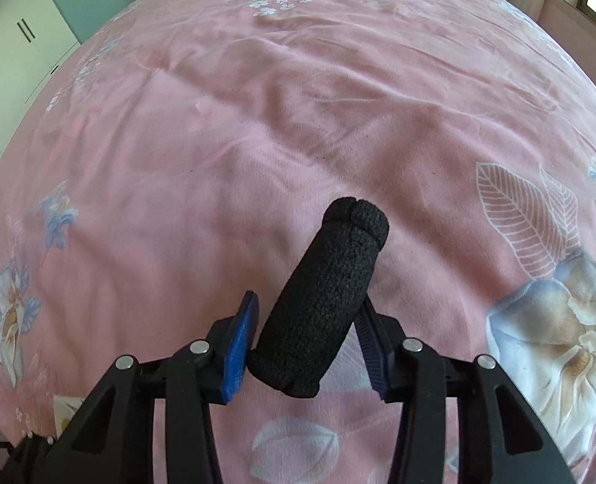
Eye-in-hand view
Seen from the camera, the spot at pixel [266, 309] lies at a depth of 14.0cm.
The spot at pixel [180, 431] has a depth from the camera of 4.4cm.
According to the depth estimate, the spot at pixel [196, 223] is 16.4cm from the camera.
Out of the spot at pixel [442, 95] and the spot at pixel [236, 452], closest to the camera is the spot at pixel [236, 452].
